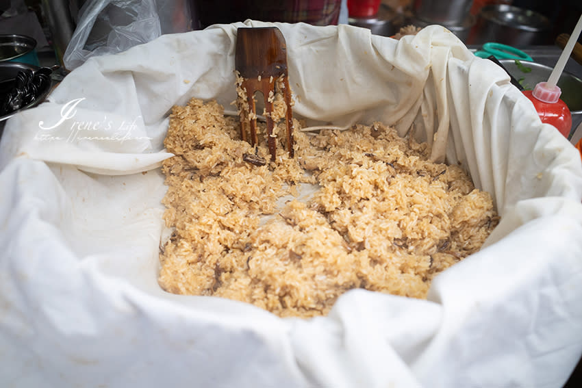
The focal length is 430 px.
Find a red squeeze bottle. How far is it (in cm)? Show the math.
Pixel: (550, 107)
Edge pixels: (535, 85), (569, 134)
Apparent size = √((569 - 535)² + (134 - 85)²) = 60 px
True size ≈ 8.2 cm
Distance = focal length · true size / apparent size = 430 · 8.2 / 60 = 58.8 cm
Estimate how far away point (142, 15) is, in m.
0.69
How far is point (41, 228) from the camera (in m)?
0.41
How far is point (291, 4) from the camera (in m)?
0.85
